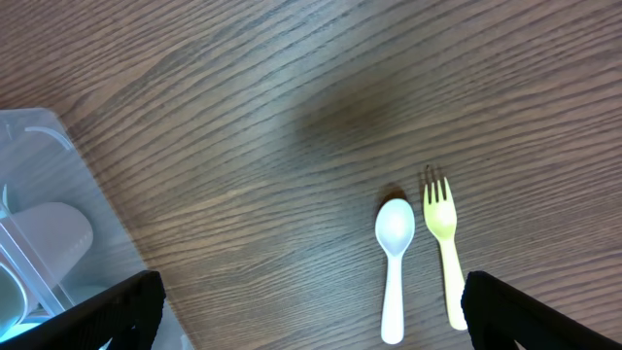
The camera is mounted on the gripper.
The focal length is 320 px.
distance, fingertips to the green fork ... 196 mm
